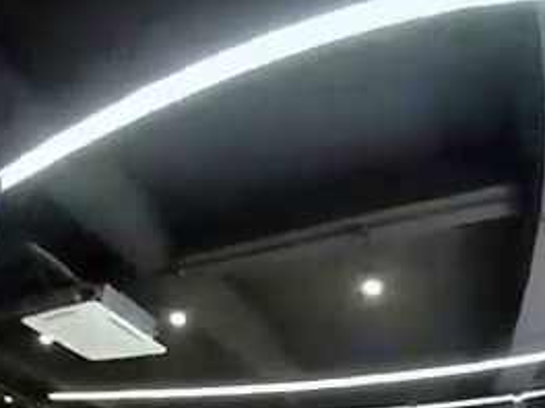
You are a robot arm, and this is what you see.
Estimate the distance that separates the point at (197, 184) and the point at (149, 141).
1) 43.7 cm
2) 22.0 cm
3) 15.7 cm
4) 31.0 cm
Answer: 1
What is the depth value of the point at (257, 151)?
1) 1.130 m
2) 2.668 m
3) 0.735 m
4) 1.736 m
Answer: 2
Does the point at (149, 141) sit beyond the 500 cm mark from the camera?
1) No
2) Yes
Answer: 1
